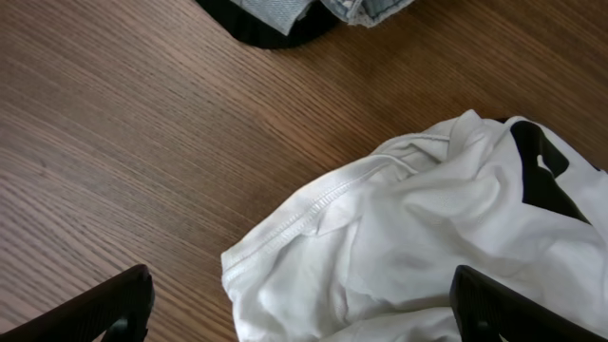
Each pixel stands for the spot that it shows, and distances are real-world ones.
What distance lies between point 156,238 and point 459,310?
187mm

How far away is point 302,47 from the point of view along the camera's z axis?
18.9 centimetres

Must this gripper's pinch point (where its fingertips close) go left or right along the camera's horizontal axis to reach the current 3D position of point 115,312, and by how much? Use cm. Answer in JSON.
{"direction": "left", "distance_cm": 4.7}

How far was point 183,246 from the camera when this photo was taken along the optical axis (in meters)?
0.209

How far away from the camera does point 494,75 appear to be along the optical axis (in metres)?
0.194

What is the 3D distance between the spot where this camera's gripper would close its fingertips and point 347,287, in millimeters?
105

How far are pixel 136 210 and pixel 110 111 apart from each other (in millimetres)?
65

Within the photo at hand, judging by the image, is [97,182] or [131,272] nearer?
[131,272]

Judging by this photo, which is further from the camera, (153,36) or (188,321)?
(188,321)

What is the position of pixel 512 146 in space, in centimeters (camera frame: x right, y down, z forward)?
(11.8, -1.4, 17.4)

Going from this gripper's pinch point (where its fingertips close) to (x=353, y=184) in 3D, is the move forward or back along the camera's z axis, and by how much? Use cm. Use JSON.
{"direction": "forward", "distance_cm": 8.7}

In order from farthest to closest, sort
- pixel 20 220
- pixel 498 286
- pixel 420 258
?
pixel 20 220
pixel 420 258
pixel 498 286

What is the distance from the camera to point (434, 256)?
0.182 m

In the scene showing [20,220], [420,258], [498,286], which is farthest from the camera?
[20,220]

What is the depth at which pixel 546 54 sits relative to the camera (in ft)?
0.631

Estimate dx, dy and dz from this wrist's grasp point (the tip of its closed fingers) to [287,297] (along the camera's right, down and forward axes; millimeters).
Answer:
(-10, 45, 97)

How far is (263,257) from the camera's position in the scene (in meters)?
0.191

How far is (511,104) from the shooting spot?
7.76 inches

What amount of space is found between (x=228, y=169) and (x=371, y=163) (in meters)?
0.091

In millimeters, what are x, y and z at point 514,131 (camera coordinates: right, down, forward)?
(119, -23, 174)

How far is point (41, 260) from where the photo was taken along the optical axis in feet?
0.684

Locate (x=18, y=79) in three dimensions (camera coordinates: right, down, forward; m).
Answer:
(-0.176, -0.057, 0.188)

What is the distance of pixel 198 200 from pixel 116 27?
116 mm

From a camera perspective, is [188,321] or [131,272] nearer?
[131,272]

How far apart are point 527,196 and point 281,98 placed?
0.155 meters

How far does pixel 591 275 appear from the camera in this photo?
188 mm

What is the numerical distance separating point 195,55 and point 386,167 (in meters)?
0.135
